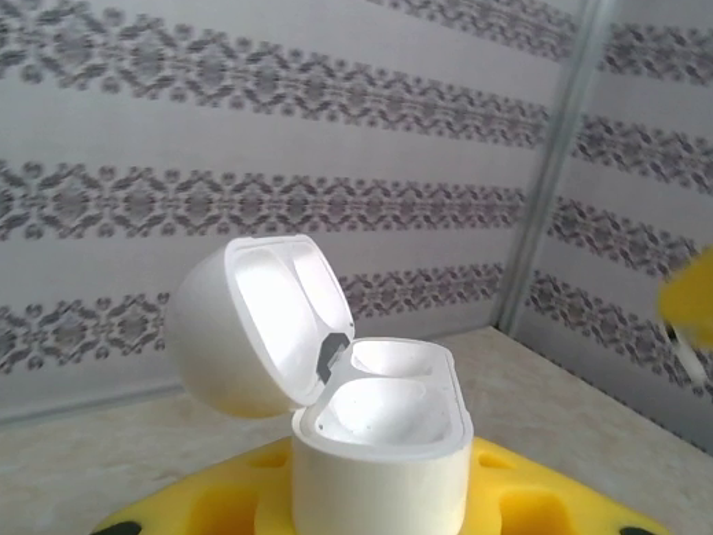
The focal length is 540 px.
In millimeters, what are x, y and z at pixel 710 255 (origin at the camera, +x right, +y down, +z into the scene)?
(131, -5, 194)

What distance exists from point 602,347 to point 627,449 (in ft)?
0.742

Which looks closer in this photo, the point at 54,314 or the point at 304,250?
the point at 304,250

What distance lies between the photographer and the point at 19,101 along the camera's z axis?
44.5 centimetres

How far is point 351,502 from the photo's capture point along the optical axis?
0.188 ft

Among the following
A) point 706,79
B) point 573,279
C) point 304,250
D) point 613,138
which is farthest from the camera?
point 573,279

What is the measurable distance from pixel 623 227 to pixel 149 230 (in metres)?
0.665

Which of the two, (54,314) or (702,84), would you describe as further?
(702,84)

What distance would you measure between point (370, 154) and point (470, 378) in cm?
33.2

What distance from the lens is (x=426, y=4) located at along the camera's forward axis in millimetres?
643

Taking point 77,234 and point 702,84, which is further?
point 702,84

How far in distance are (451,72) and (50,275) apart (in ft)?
1.723

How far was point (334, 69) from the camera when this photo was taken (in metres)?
0.604

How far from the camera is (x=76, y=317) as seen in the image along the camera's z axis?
1.761ft

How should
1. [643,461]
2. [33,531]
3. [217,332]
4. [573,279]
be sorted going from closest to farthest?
[217,332] < [33,531] < [643,461] < [573,279]

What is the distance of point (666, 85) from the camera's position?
74.1 centimetres

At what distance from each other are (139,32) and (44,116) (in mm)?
108

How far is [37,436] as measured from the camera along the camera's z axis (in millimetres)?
497

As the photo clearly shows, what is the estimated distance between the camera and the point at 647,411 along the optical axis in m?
0.789

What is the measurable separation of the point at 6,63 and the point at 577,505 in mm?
512

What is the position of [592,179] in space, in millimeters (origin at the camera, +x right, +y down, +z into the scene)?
(373, -139, 838)

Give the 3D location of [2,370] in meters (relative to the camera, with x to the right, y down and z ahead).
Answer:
(-0.333, 0.097, 0.513)

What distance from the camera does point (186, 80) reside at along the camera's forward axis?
1.693 feet
